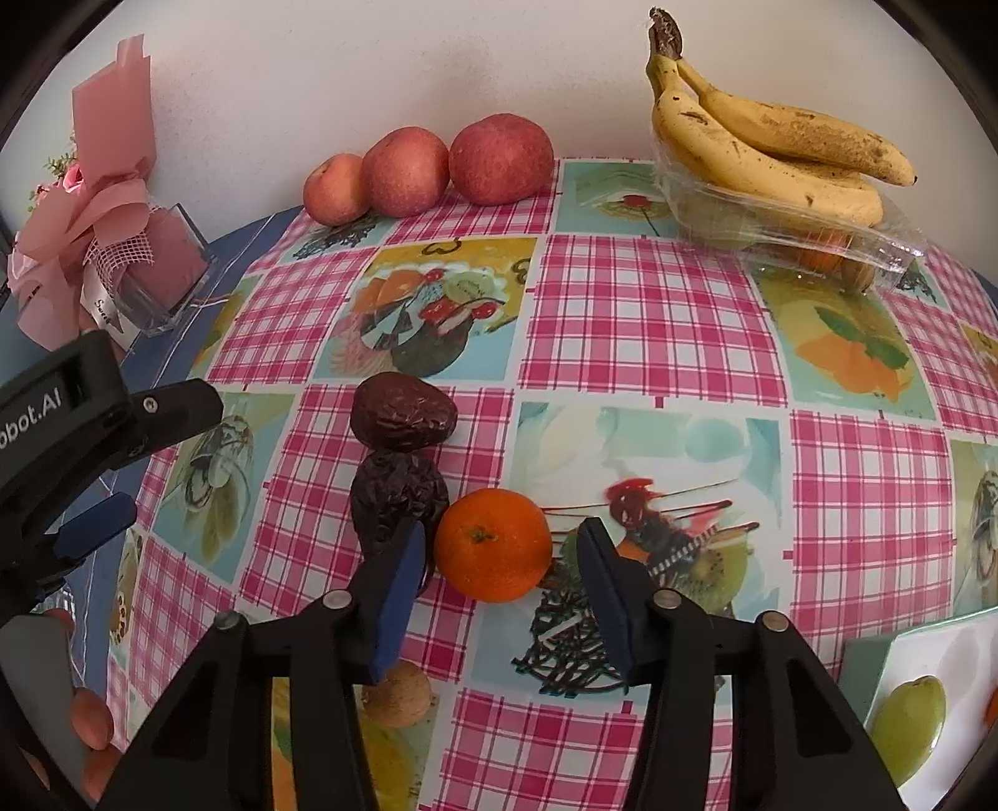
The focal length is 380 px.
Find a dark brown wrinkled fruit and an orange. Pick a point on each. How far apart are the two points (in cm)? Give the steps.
Dark brown wrinkled fruit: pixel (400, 412), depth ≈ 14.5 cm
Orange: pixel (493, 536), depth ≈ 11.3 cm
Gap in the image plane ≈ 5.3 cm
Depth gap = 14.5 − 11.3 = 3.2 cm
Total distance = √(gap in the image plane² + depth gap²) = √(5.3² + 3.2²) = 6.2 cm
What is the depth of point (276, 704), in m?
0.12
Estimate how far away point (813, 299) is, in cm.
15.6
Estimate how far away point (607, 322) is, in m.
0.17
